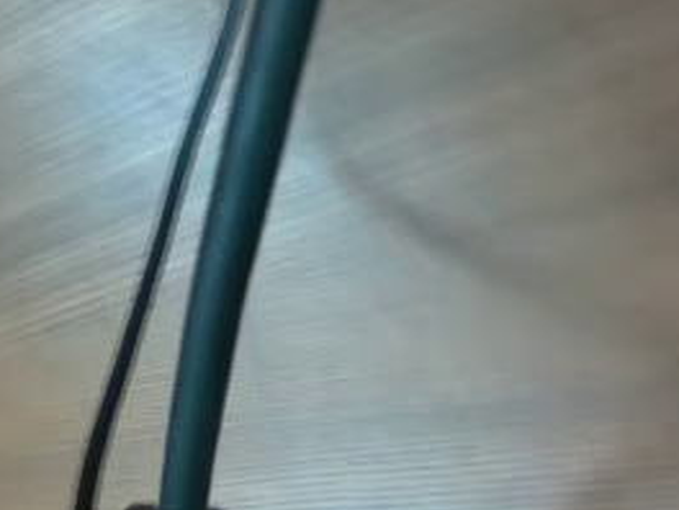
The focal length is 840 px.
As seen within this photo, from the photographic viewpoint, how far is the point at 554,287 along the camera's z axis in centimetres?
23.5

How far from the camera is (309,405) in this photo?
0.264m

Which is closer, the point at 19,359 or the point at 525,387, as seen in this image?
the point at 525,387

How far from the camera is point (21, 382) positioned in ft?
0.962

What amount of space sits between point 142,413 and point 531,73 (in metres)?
0.164

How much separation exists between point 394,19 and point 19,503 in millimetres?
228

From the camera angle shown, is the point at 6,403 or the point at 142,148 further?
the point at 6,403

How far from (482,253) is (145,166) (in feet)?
0.340

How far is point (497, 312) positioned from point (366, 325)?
0.037m

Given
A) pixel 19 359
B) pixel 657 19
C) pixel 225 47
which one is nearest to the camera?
pixel 657 19

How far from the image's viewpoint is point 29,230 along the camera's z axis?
0.273 meters

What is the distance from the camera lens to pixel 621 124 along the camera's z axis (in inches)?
8.62

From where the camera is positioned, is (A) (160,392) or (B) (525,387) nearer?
(B) (525,387)

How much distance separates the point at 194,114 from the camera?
9.70 inches

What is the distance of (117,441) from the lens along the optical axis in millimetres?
289

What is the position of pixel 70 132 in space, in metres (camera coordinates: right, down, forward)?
(-0.087, -0.040, 0.259)

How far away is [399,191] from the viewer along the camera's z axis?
237 mm

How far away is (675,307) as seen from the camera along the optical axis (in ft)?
0.750

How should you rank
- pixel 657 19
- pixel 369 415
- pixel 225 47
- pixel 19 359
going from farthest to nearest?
pixel 19 359, pixel 369 415, pixel 225 47, pixel 657 19

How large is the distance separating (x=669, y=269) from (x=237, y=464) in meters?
0.142

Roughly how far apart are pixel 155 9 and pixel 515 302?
0.432 feet

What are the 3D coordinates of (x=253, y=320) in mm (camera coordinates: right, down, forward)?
(-28, 20, 261)

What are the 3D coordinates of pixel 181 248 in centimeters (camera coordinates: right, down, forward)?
(-5.1, -0.2, 26.1)
